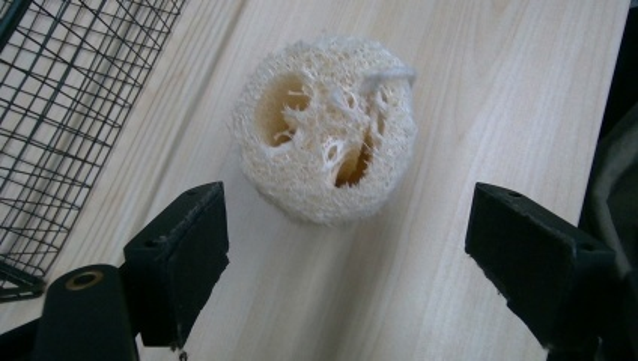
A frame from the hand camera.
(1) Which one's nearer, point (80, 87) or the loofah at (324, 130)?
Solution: the loofah at (324, 130)
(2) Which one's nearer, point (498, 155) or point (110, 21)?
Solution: point (498, 155)
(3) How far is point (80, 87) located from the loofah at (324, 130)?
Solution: 7.2 inches
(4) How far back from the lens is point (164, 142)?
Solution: 7.5 inches
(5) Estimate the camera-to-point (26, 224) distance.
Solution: 7.3 inches
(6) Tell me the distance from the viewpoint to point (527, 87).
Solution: 7.2 inches
